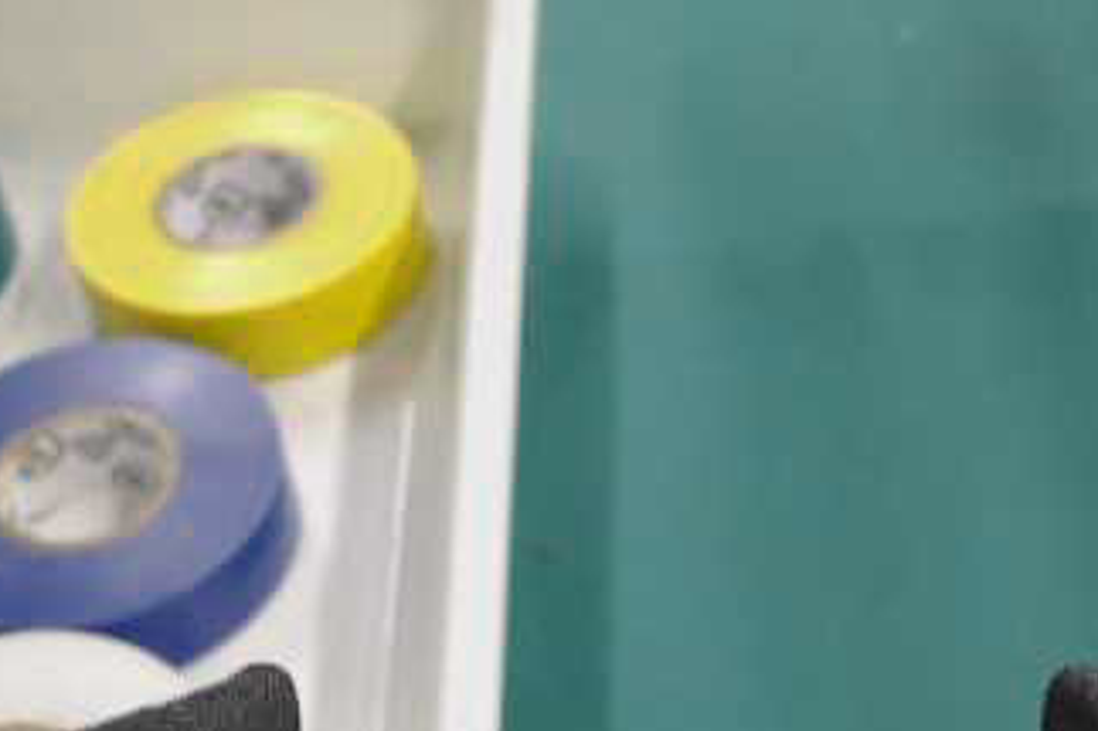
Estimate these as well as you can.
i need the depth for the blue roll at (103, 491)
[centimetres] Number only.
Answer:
42.3
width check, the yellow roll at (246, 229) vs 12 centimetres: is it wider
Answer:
nope
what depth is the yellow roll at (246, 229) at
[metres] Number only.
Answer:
0.445
